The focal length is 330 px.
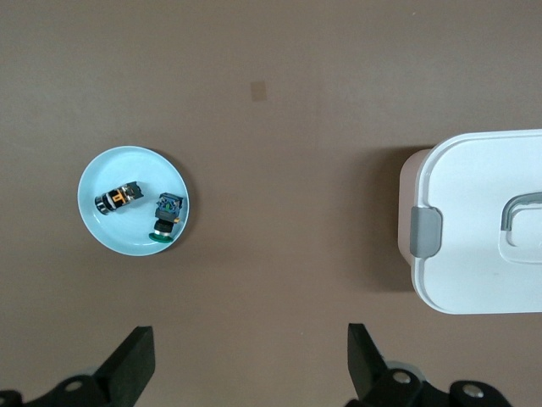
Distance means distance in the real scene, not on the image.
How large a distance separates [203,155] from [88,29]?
0.854 ft

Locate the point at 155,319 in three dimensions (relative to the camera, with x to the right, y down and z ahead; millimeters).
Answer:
(-218, 206, 602)

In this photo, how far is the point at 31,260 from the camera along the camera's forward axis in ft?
1.91

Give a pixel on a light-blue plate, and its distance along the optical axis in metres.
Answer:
[102, 239], 0.554 metres

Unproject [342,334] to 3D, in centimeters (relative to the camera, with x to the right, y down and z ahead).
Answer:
(12.7, 23.6, 60.6)

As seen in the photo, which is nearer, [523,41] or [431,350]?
[523,41]

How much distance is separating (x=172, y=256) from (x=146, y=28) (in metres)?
0.37

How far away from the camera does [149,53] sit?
1.683 feet

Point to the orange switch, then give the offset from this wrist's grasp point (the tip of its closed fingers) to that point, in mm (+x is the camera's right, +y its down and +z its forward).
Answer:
(117, 198), offset (-239, -76, 356)

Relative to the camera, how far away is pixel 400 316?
598 mm

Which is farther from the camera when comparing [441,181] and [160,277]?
[160,277]

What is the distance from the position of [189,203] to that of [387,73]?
1.263 ft

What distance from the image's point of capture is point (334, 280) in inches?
23.04

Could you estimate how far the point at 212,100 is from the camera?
1.726ft

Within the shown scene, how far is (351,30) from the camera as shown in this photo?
505 millimetres

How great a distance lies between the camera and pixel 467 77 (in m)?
0.52

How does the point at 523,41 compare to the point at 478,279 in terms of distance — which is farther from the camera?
the point at 523,41

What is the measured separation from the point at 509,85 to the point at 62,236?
78.9cm

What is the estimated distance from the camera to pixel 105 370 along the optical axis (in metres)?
0.12
